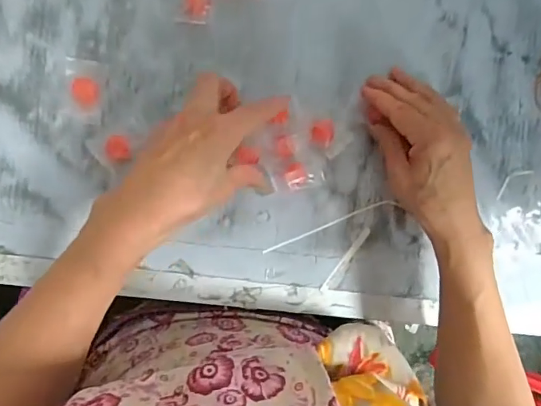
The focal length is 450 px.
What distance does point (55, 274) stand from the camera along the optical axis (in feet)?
0.963

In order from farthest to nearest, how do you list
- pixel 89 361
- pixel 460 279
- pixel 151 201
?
1. pixel 89 361
2. pixel 460 279
3. pixel 151 201

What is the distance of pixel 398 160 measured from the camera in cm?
37.1

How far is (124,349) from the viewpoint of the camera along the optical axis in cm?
37.8

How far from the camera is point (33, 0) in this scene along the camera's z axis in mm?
382

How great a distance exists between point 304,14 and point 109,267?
276 millimetres

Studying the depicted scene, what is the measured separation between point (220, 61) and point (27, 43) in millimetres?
159

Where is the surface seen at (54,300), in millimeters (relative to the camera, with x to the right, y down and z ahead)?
(-135, 61, 287)

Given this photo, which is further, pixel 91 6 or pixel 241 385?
pixel 91 6

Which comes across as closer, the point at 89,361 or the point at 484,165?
the point at 89,361

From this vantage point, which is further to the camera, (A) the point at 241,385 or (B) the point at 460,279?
(B) the point at 460,279

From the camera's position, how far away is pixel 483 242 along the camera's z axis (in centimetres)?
35.6

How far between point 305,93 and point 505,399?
0.297 meters

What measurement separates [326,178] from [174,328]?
0.187 meters

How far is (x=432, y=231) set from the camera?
1.166ft

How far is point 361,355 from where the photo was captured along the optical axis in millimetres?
334

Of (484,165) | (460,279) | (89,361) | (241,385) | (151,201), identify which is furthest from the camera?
(484,165)

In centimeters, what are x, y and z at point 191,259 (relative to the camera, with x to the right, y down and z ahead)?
(-6.9, 5.0, 40.2)

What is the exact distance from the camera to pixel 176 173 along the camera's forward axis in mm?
301

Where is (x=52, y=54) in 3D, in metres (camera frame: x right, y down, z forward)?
(-0.181, -0.124, 0.386)

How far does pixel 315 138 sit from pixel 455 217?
136mm

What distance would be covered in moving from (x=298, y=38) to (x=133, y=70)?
14.7 centimetres

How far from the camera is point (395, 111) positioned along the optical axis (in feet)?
1.210
